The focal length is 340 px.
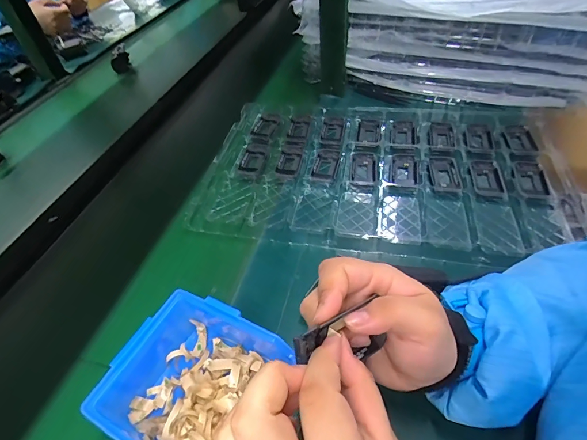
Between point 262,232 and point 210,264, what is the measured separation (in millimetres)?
92

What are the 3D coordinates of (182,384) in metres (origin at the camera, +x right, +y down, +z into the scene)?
(-0.103, 0.153, 0.319)

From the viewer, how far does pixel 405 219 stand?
451 millimetres

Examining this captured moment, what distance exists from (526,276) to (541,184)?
24.3cm

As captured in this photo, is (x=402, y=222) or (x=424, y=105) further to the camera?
(x=424, y=105)

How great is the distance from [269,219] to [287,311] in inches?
5.46

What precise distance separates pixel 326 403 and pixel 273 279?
0.834 ft

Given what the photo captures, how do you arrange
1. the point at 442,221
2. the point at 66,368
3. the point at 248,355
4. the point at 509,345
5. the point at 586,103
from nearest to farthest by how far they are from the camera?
the point at 509,345, the point at 248,355, the point at 442,221, the point at 586,103, the point at 66,368

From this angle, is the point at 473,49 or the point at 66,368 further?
the point at 66,368

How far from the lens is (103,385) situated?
0.924ft

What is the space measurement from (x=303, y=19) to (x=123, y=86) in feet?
1.612

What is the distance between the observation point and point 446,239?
426 mm

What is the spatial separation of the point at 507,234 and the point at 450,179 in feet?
0.356

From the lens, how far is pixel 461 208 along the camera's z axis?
459 millimetres

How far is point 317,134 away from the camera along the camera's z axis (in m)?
0.589

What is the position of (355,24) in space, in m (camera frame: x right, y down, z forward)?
(0.110, -0.345, 0.604)

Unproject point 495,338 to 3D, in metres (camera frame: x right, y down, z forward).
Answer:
(0.143, 0.084, 0.242)

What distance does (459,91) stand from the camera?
1.996 feet

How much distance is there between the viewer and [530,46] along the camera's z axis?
20.34 inches

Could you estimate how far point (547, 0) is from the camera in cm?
46.6

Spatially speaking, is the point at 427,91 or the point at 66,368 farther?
the point at 66,368

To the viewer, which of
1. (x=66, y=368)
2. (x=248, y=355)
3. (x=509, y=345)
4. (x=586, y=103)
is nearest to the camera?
(x=509, y=345)

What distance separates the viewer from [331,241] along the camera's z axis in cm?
43.3
